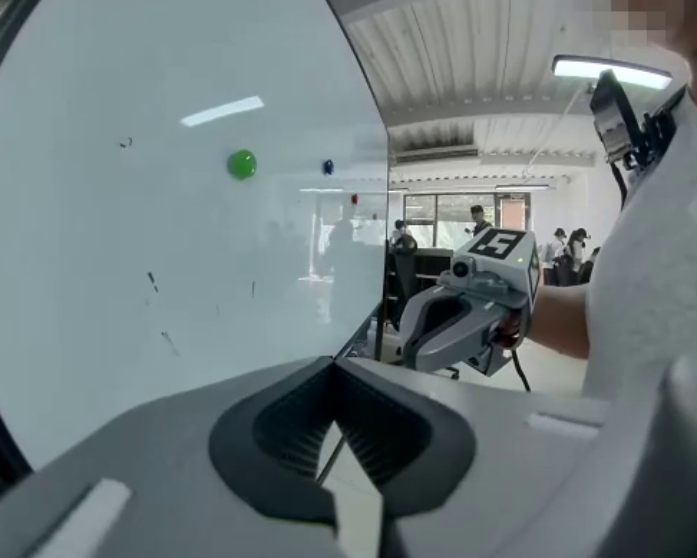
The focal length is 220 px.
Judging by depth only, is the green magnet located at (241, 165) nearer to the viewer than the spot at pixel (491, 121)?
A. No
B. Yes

B. Yes

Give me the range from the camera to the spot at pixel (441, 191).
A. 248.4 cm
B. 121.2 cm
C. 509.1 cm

C. 509.1 cm

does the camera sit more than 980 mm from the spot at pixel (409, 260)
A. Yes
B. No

A. Yes

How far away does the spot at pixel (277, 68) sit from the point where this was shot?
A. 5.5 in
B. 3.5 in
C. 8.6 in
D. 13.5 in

C. 8.6 in

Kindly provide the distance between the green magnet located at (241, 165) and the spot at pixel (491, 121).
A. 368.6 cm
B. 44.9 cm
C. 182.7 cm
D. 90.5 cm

A. 368.6 cm

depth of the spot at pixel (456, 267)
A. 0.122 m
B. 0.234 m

B. 0.234 m

